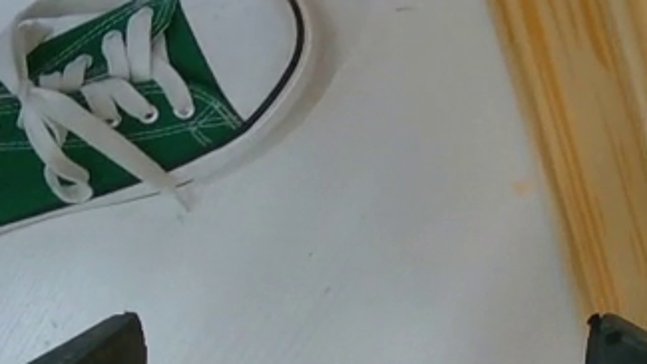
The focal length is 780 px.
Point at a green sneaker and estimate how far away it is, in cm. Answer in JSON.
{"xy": [144, 100], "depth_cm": 35.2}
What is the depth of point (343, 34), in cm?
40.2
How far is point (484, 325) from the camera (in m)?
0.403
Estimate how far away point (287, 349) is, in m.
0.400
